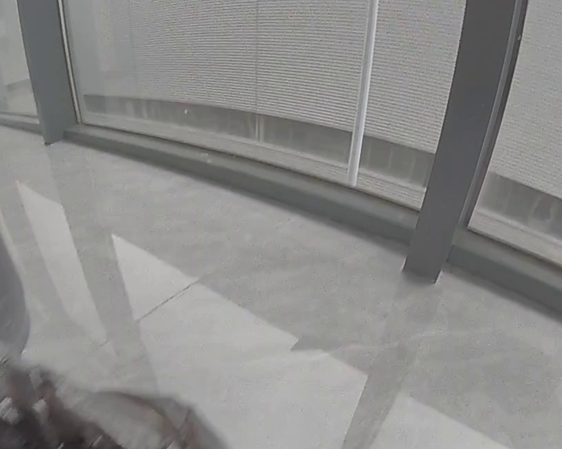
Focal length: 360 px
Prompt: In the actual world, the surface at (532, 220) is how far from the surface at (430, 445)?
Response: About 18.3 inches

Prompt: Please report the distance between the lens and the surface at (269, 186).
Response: About 33.3 inches

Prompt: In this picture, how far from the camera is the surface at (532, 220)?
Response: About 23.1 inches

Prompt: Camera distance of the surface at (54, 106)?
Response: About 50.3 inches

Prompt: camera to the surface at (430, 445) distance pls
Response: About 13.0 inches

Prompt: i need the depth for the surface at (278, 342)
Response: About 18.1 inches

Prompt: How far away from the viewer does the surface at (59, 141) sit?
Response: About 52.9 inches

